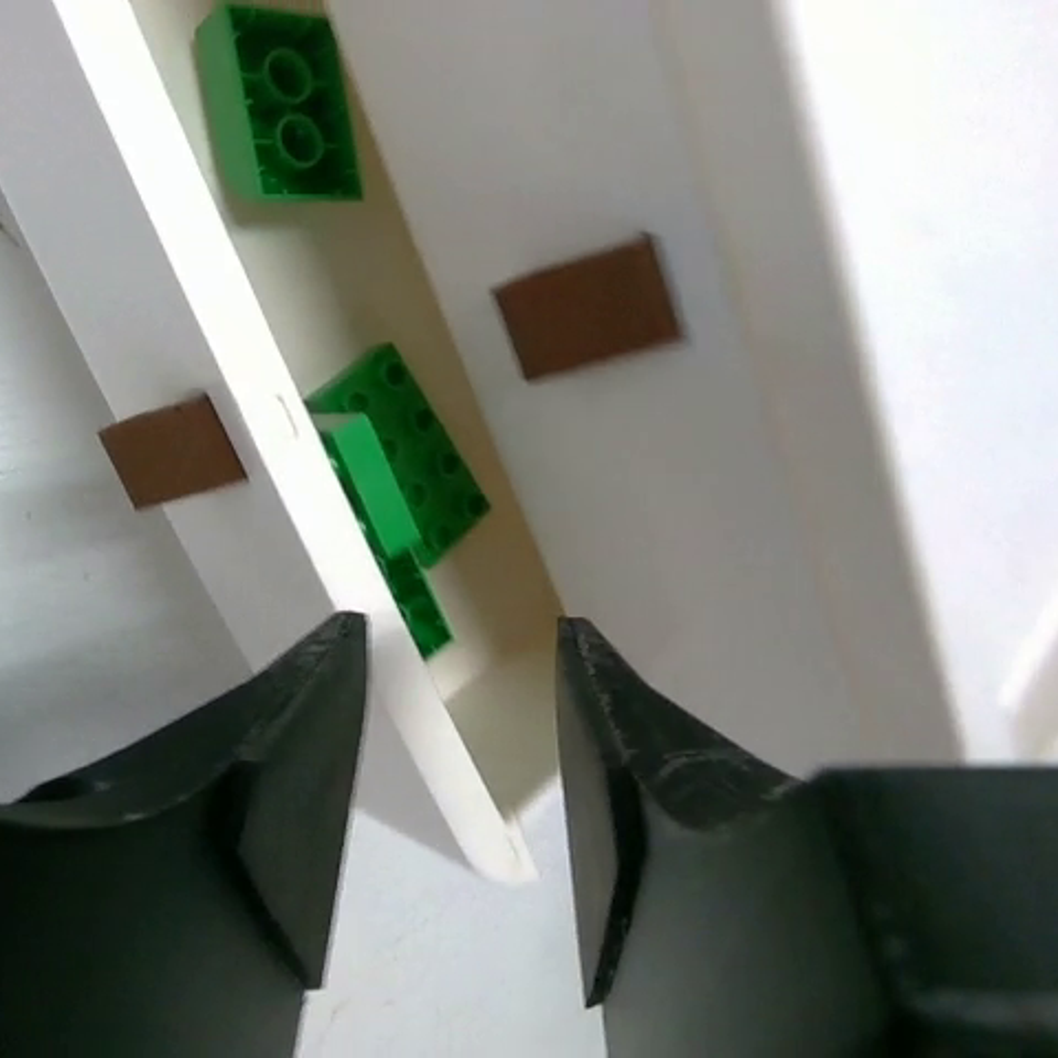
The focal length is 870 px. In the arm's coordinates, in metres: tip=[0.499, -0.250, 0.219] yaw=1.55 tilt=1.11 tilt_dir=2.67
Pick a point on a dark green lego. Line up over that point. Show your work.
Dark green lego: pixel (378, 391)
Where the gripper would land: (101, 609)
Offset right in the picture ≈ 0.045 m
Offset up in the picture ≈ 0.065 m
Picture right, in the arm's axes = (cos(yaw), sin(yaw)) = (cos(1.55), sin(1.55)) = (0.021, 1.000)
Picture up, in the arm's axes = (-sin(yaw), cos(yaw)) = (-1.000, 0.021)
Move = offset right × picture right + offset up × picture up = 0.045 × (0.021, 1.000) + 0.065 × (-1.000, 0.021) = (-0.064, 0.046) m
New position = tip + move = (0.499, -0.250) + (-0.064, 0.046) = (0.435, -0.204) m
Distance to move = √((-0.064)² + 0.046²) = 0.079 m
Lined up already (within 0.02 m)? 0.079 ≥ 0.02, so no
